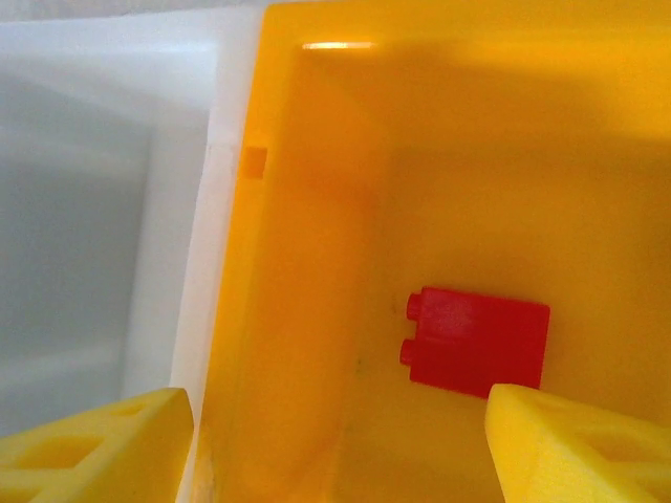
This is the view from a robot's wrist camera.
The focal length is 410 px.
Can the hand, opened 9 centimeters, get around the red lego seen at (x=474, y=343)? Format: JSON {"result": true}
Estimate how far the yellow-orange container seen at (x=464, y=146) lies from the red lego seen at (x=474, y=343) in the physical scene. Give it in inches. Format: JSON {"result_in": 2.6}
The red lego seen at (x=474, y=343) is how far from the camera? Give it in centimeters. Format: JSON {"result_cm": 13.0}
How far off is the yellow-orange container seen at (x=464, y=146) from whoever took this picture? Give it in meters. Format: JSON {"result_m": 0.138}
